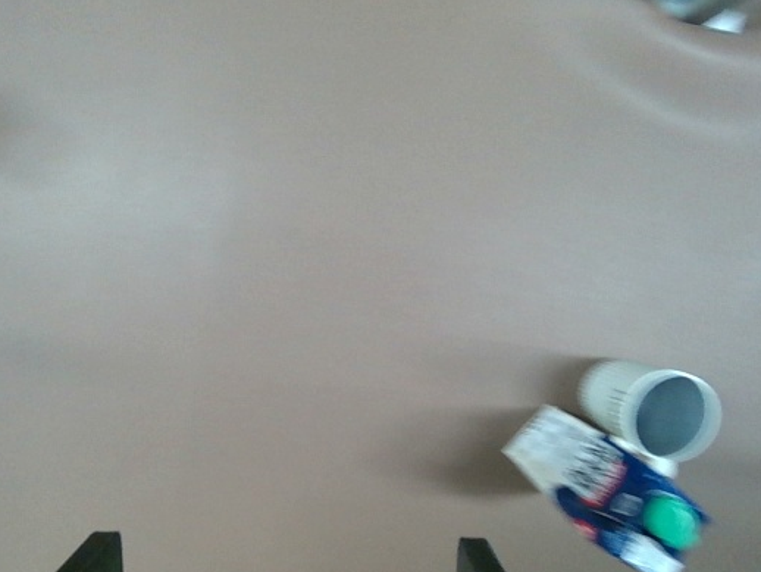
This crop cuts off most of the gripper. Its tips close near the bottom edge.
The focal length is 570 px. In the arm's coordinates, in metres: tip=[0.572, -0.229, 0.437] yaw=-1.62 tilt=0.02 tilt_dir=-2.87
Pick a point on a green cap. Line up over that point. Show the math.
Green cap: at (669, 516)
Where the gripper would land: (313, 365)
Error right in the image ≈ 0.262 m
Error up in the image ≈ -0.089 m
Image right, in the arm's axes = (cos(yaw), sin(yaw)) = (cos(-1.62), sin(-1.62)) = (-0.049, -0.999)
Image up, in the arm's axes = (-sin(yaw), cos(yaw)) = (0.999, -0.049)
Move = error right × image right + error up × image up = 0.262 × (-0.049, -0.999) + (-0.089) × (0.999, -0.049) = (-0.102, -0.257) m
Goal = tip + move = (0.572, -0.229) + (-0.102, -0.257) = (0.470, -0.486) m
Distance to move = √((-0.102)² + (-0.257)²) = 0.277 m
Lined up already (within 0.02 m)? 0.277 ≥ 0.02, so no
